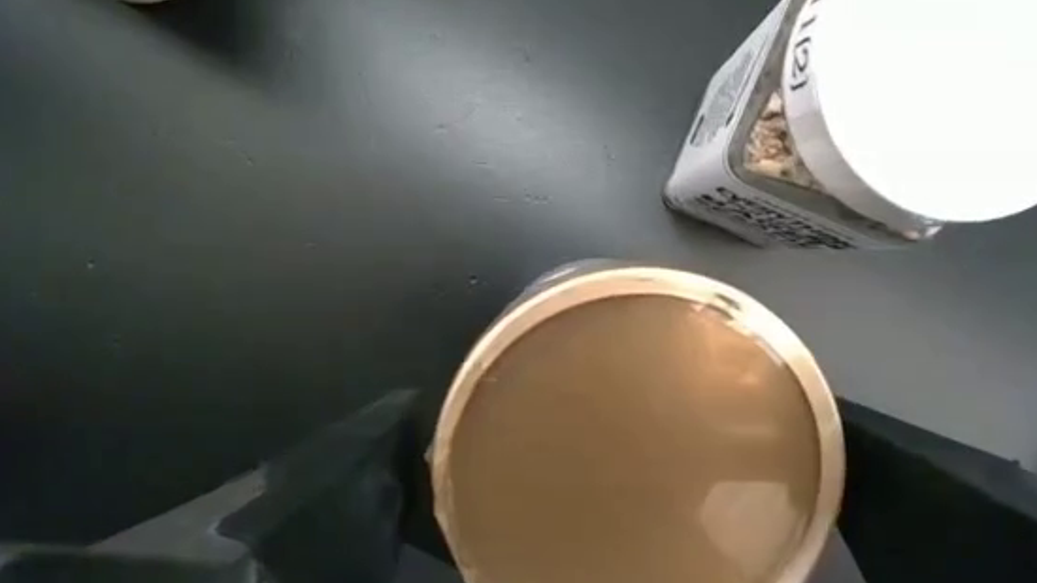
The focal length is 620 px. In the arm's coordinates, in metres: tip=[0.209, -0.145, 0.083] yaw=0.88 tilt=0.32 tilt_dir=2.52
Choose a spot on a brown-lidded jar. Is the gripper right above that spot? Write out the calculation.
Brown-lidded jar: at (634, 455)
Where the gripper would land: (616, 419)
Gap right in the image ≈ 0.002 m
Gap up in the image ≈ -0.002 m
Image right, in the arm's axes = (cos(yaw), sin(yaw)) = (cos(0.88), sin(0.88)) = (0.637, 0.771)
Image up, in the arm's axes = (-sin(yaw), cos(yaw)) = (-0.771, 0.637)
Move = gap right * image right + gap up * image up = 0.002 * (0.637, 0.771) + (-0.002) * (-0.771, 0.637) = (0.003, 0.000) m
Goal = tip + move = (0.209, -0.145) + (0.003, 0.000) = (0.212, -0.145) m
Distance to move = sqrt(0.003^2 + 0.000^2) = 0.003 m
Lined up (within 0.02 m)? 0.003 < 0.02, so yes
